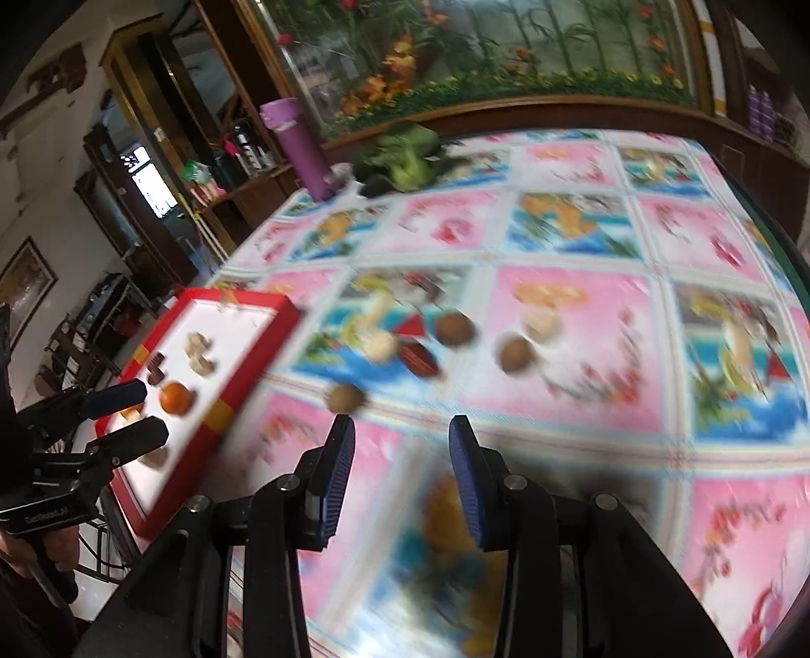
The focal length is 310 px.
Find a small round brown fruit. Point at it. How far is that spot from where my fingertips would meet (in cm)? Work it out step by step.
Where the fingertips would meet: at (404, 427), depth ~ 12.9 cm
Small round brown fruit: at (344, 398), depth ~ 17.8 cm
Ahead = object depth - fingertip depth = 17.8 - 12.9 = 4.9 cm
Right of the fingertips ~ -3.4 cm
Down from the fingertips ~ -0.3 cm
Total distance = sqrt(ahead**2 + right**2 + down**2) = sqrt(4.9**2 + (-3.4)**2 + (-0.3)**2) = 6.0 cm
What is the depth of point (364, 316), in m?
0.249
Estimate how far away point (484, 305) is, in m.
0.211
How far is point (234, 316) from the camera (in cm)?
32.4
